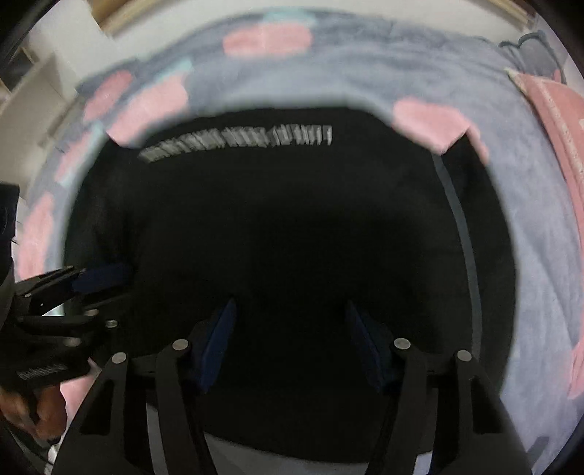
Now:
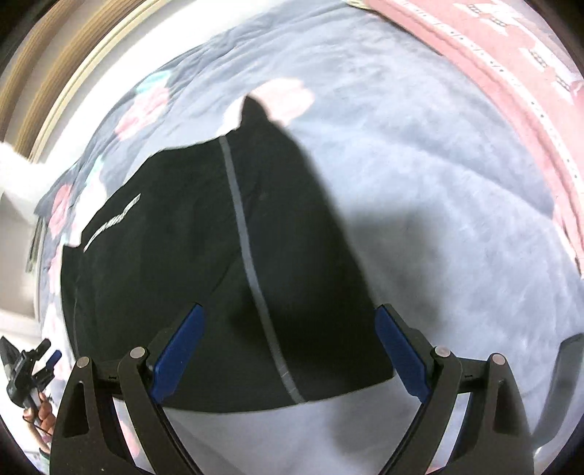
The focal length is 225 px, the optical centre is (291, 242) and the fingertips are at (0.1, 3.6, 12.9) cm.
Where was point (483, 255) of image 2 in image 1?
[541, 361]
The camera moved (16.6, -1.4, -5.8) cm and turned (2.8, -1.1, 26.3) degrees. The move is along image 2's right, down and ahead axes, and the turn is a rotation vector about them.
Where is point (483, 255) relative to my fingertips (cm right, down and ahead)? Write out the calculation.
Same point in image 1: (541, 361)
Lens distortion: too large to triangulate
Depth ≈ 15.3 cm
Right of the camera ≈ 18.1 cm
Down from the camera ≈ 1.2 cm
From the fingertips = (right, down, depth) - fingertips = (18.1, 1.2, 15.3) - (0.1, 3.6, 12.9) = (18.0, -2.4, 2.4) cm
Is that point where the fingertips would close? no
